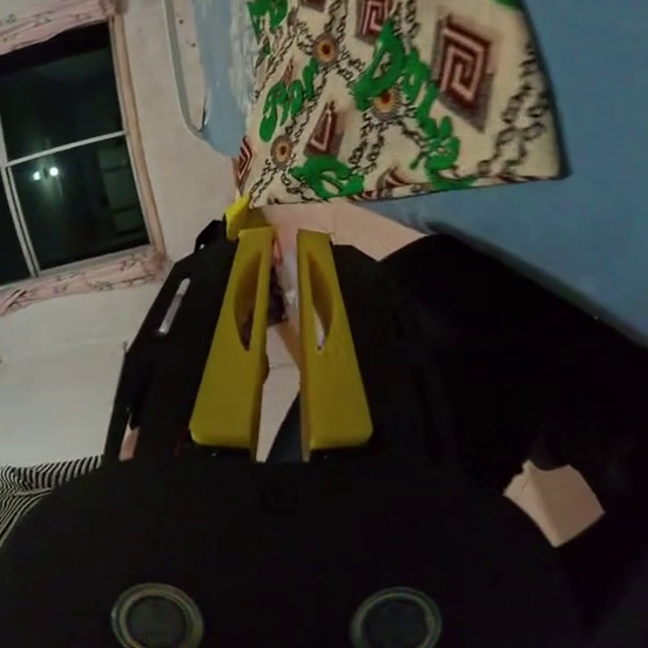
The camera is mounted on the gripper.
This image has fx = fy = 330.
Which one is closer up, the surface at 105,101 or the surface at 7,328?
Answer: surface at 105,101
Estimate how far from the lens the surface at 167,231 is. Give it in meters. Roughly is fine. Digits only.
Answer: 3.9
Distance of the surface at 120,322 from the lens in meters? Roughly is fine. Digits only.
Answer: 4.0
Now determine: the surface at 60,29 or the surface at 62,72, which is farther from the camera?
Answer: surface at 62,72
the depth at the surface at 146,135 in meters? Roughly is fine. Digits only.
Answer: 3.1
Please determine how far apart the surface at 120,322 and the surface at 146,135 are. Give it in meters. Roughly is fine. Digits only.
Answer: 2.5
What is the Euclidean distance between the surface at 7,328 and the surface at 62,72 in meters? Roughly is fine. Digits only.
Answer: 3.5
